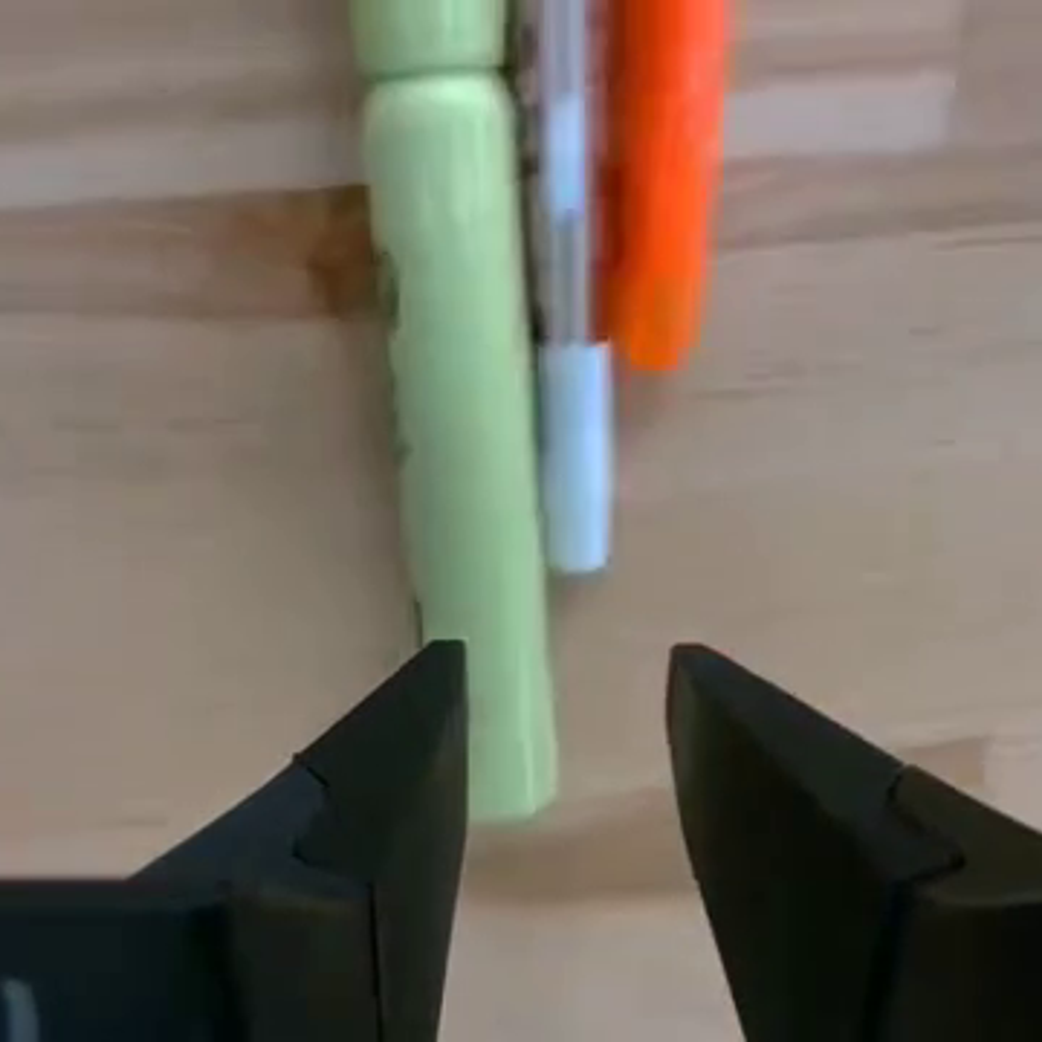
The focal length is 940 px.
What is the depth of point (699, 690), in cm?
9.1
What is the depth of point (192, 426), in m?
0.130
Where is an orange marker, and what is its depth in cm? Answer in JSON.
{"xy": [649, 157], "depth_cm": 11.9}
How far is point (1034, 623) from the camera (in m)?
0.174
